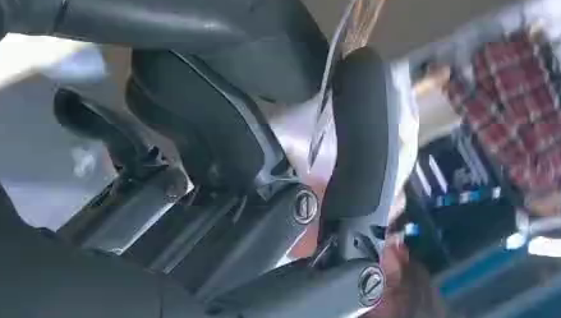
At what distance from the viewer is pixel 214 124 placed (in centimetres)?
12.9

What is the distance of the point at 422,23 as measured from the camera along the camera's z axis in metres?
0.390

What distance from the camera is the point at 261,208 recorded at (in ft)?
0.443

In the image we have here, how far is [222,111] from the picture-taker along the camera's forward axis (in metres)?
0.127

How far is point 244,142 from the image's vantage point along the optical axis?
13.1 centimetres

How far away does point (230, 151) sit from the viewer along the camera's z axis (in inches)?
5.23

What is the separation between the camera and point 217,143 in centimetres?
13.3
